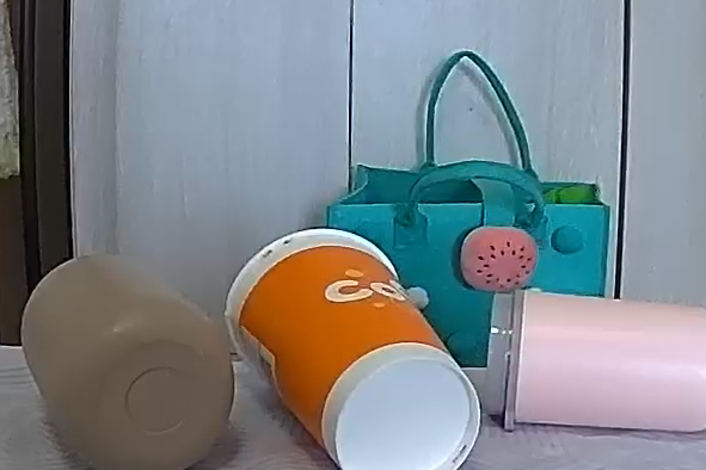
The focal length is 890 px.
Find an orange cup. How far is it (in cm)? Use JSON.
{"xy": [321, 309], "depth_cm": 36.0}
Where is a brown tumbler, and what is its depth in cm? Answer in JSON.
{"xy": [129, 369], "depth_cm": 30.7}
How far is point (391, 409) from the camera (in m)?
0.320
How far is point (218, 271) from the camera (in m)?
1.071
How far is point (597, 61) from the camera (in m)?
1.092
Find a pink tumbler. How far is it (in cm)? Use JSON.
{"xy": [607, 363], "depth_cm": 38.5}
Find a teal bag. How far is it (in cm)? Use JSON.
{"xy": [421, 212], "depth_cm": 88.9}
